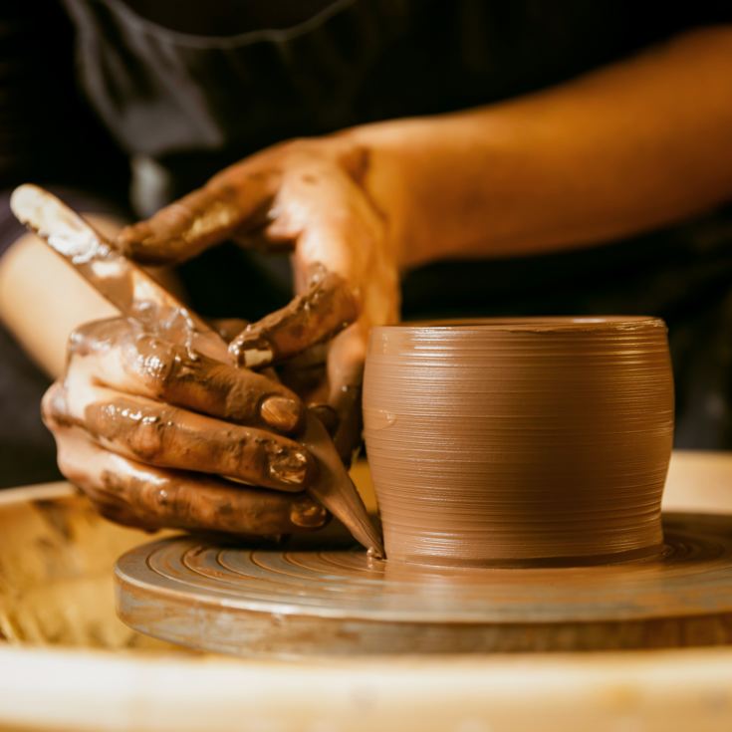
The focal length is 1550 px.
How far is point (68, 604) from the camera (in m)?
0.72
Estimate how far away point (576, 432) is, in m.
0.56
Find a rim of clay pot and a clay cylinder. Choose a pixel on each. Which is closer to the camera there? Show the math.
Rim of clay pot: pixel (532, 323), depth ≈ 63.0 cm
Clay cylinder: pixel (519, 439), depth ≈ 55.8 cm
Depths: 55.8 < 63.0
Answer: clay cylinder
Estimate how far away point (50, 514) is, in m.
0.74
